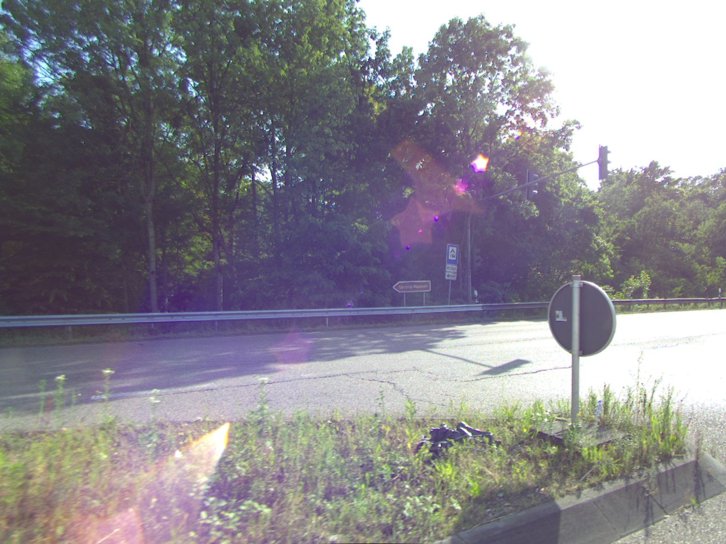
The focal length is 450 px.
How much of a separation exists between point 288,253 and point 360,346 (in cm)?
1096

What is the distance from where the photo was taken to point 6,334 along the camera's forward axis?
12.2 m

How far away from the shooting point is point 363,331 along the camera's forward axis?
14011 mm

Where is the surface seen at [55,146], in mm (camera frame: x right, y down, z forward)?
(-10608, -4157, 15770)

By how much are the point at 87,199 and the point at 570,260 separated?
30497 mm

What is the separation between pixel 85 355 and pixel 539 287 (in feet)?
84.4

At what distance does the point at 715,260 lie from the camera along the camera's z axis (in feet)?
126

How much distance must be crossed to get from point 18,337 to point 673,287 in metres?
39.5

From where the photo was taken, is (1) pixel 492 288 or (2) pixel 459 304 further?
(1) pixel 492 288

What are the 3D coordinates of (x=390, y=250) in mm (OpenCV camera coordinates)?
(1432, -1076, 23011)

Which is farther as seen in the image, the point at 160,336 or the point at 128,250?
the point at 128,250

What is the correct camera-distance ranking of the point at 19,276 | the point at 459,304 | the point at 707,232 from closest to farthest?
the point at 19,276, the point at 459,304, the point at 707,232

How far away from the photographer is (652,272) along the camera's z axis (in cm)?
3441

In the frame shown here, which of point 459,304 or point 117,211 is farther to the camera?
point 459,304

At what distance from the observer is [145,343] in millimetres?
11503

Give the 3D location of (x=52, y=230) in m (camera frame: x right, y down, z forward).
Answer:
(-10.53, -1.34, 15.51)

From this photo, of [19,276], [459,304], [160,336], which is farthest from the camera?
[459,304]

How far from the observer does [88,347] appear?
10786 mm

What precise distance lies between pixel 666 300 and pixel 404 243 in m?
19.6

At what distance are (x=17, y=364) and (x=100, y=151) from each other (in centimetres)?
1070

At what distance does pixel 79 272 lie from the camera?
59.2 ft

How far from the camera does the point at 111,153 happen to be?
16.7 metres

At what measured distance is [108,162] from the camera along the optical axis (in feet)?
56.1
